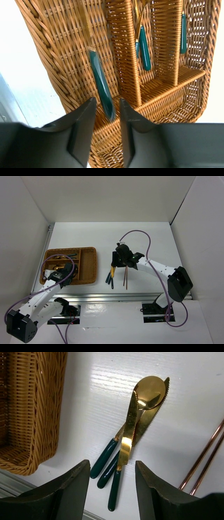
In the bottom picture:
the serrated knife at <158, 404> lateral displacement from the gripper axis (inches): 2.2 to the right
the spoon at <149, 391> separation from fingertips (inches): 4.8
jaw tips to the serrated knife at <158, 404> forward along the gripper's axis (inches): 3.9
